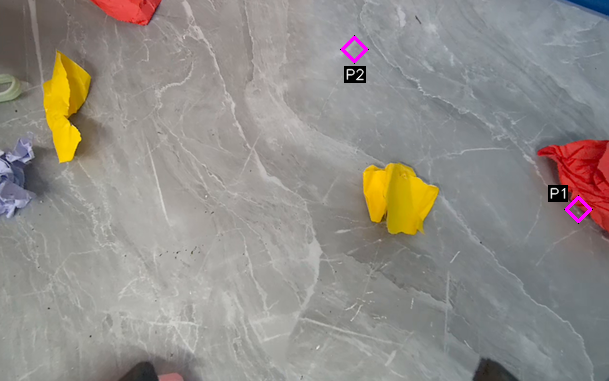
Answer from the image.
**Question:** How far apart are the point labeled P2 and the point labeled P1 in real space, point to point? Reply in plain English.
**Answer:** The point labeled P2 and the point labeled P1 sit about 227 mm from each other.

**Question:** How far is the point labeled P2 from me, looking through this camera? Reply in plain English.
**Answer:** Seen from the camera, the point labeled P2 lies at a depth of 300 mm.

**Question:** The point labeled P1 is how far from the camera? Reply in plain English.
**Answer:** Judging by eye, the point labeled P1 is 256 mm from the camera.

